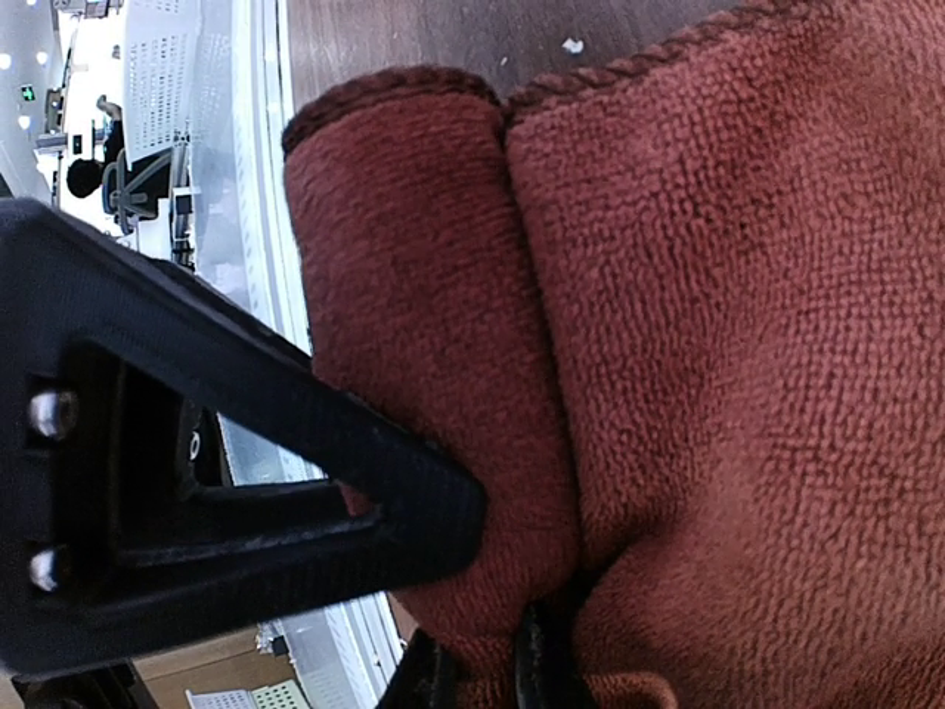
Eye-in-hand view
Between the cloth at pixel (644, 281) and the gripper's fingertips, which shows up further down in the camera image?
the gripper's fingertips

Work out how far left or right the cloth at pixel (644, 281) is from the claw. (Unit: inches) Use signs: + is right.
0.8

